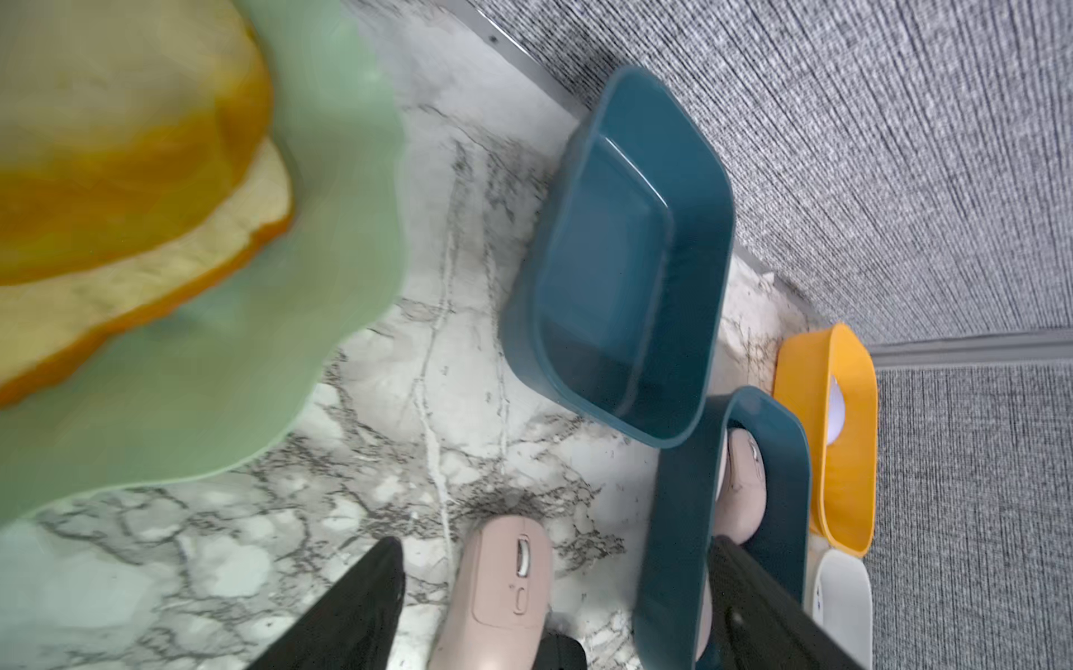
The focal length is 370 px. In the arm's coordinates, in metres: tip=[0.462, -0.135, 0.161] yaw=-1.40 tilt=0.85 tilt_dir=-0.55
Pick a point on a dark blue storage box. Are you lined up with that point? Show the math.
Dark blue storage box: pixel (609, 319)
Going straight down, the gripper lands at: (393, 467)
Error right in the image ≈ 0.168 m
Error up in the image ≈ 0.095 m
Image right, in the arm's axes = (cos(yaw), sin(yaw)) = (cos(-1.40), sin(-1.40)) = (0.170, -0.985)
Image up, in the arm's axes = (-sin(yaw), cos(yaw)) = (0.985, 0.170)
Move = error right × image right + error up × image up = 0.168 × (0.170, -0.985) + 0.095 × (0.985, 0.170) = (0.122, -0.149) m
Target = tip + move = (0.462, -0.135) + (0.122, -0.149) = (0.584, -0.284) m
Length of the move = √(0.122² + (-0.149)²) = 0.193 m
Lined up (within 0.02 m)? 0.193 ≥ 0.02, so no
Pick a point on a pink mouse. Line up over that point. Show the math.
Pink mouse: pixel (493, 626)
Going straight down, the gripper lands at: (393, 467)
Error right in the image ≈ 0.051 m
Error up in the image ≈ -0.083 m
Image right, in the arm's axes = (cos(yaw), sin(yaw)) = (cos(-1.40), sin(-1.40)) = (0.170, -0.985)
Image up, in the arm's axes = (-sin(yaw), cos(yaw)) = (0.985, 0.170)
Move = error right × image right + error up × image up = 0.051 × (0.170, -0.985) + (-0.083) × (0.985, 0.170) = (-0.073, -0.064) m
Target = tip + move = (0.462, -0.135) + (-0.073, -0.064) = (0.389, -0.199) m
Length of the move = √((-0.073)² + (-0.064)²) = 0.097 m
Lined up before the move (within 0.02 m)? 0.097 ≥ 0.02, so no
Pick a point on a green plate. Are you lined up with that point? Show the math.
Green plate: pixel (191, 392)
Going straight down, the gripper lands at: (393, 467)
Error right in the image ≈ -0.084 m
Error up in the image ≈ 0.039 m
Image right, in the arm's axes = (cos(yaw), sin(yaw)) = (cos(-1.40), sin(-1.40)) = (0.170, -0.985)
Image up, in the arm's axes = (-sin(yaw), cos(yaw)) = (0.985, 0.170)
Move = error right × image right + error up × image up = -0.084 × (0.170, -0.985) + 0.039 × (0.985, 0.170) = (0.024, 0.089) m
Target = tip + move = (0.462, -0.135) + (0.024, 0.089) = (0.486, -0.046) m
Length of the move = √(0.024² + 0.089²) = 0.092 m
Lined up (within 0.02 m)? 0.092 ≥ 0.02, so no
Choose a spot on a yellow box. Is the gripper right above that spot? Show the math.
Yellow box: pixel (825, 354)
Going straight down, the gripper lands at: (393, 467)
Error right in the image ≈ 0.435 m
Error up in the image ≈ 0.076 m
Image right, in the arm's axes = (cos(yaw), sin(yaw)) = (cos(-1.40), sin(-1.40)) = (0.170, -0.985)
Image up, in the arm's axes = (-sin(yaw), cos(yaw)) = (0.985, 0.170)
Move = error right × image right + error up × image up = 0.435 × (0.170, -0.985) + 0.076 × (0.985, 0.170) = (0.149, -0.416) m
Target = tip + move = (0.462, -0.135) + (0.149, -0.416) = (0.611, -0.551) m
Length of the move = √(0.149² + (-0.416)²) = 0.442 m
Lined up (within 0.02 m)? 0.442 ≥ 0.02, so no
